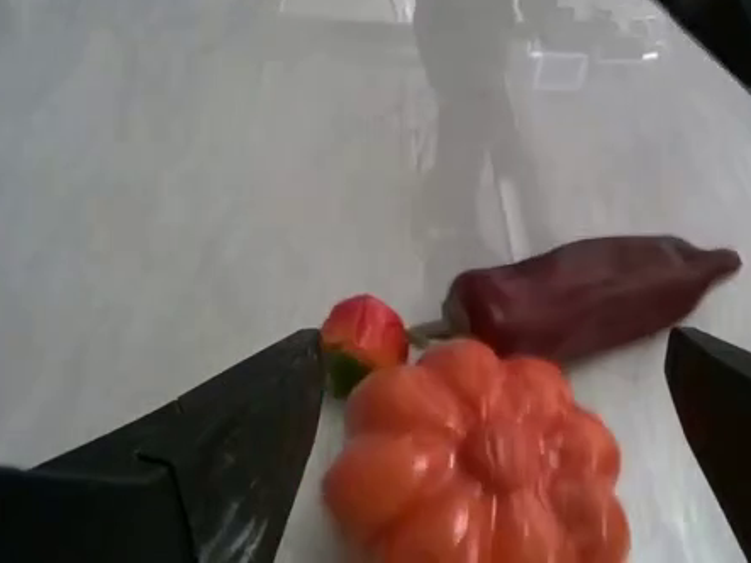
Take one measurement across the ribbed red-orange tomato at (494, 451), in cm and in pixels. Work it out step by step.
Physical span ≈ 7.4 cm
Edge pixels: (343, 451), (619, 451)
Span in pixels = 619 - 343 = 276 px
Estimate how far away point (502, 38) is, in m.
0.37
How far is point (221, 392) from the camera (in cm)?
7.7
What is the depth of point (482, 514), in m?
0.12
